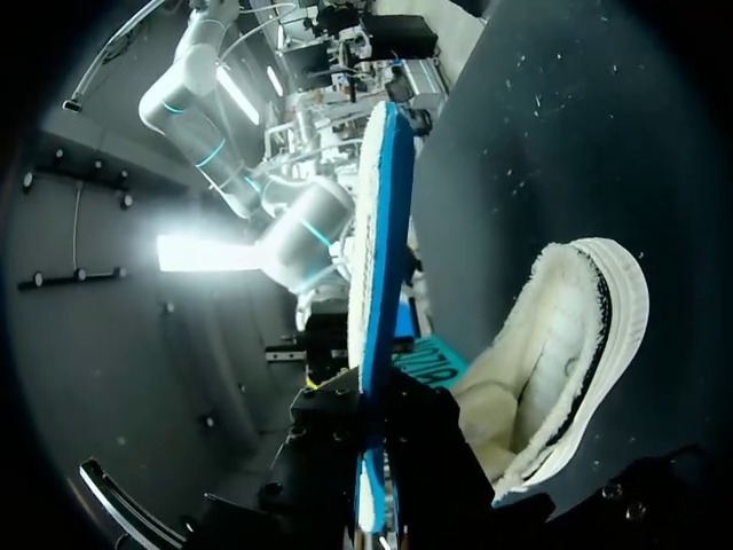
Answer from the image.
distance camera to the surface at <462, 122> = 9.0 inches
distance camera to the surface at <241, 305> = 129.4 inches
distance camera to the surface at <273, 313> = 163.4 inches
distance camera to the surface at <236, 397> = 106.1 inches
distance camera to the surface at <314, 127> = 61.5 inches
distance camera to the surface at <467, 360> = 15.7 inches
